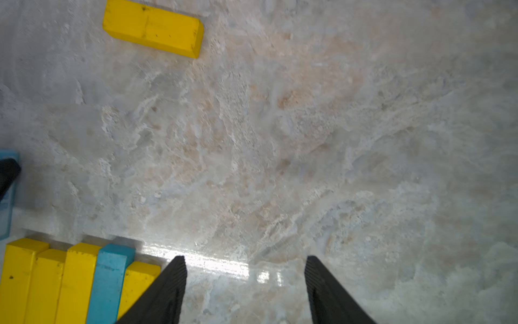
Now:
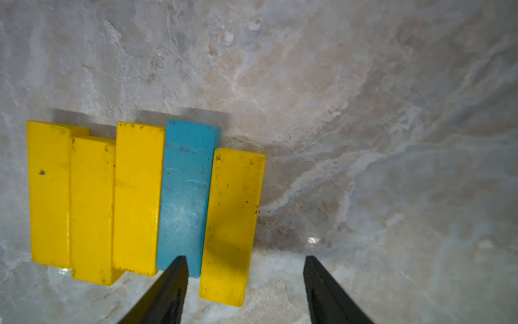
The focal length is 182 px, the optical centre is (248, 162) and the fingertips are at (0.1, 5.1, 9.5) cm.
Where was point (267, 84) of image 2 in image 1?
[163, 226]
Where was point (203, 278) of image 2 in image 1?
out of view
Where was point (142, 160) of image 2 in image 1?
[80, 273]
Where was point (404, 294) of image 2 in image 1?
out of view
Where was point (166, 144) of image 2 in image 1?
[97, 264]
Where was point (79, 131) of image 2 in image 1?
[42, 248]
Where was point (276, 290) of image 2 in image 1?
out of view
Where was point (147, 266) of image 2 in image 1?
out of view
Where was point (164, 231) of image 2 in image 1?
[90, 318]
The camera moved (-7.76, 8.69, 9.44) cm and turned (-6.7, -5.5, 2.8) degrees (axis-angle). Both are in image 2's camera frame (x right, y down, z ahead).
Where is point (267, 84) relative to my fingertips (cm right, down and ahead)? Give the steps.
Same point in image 1: (163, 226)
Lens distortion: small, but non-square pixels can throw off triangulation
Depth ≈ 10.9 cm
Right of the camera ≈ 1.2 cm
Down from the camera ≈ -4.4 cm
From the fingertips = (right, down, depth) − fingertips = (1.2, -4.4, 10.9) − (0.1, 5.1, 9.5) = (1.1, -9.5, 1.4) cm
If I closed now, would that point be between the fingertips? no
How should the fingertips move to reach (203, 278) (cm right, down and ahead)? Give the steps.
Same point in image 1: out of view, so can't triangulate
Depth ≈ 11.5 cm
Right of the camera ≈ -2.8 cm
Down from the camera ≈ 6.8 cm
From the fingertips = (right, down, depth) − fingertips = (-2.8, 6.8, 11.5) − (0.1, 5.1, 9.5) = (-2.9, 1.7, 2.0) cm
If I closed now, would that point be between the fingertips? no
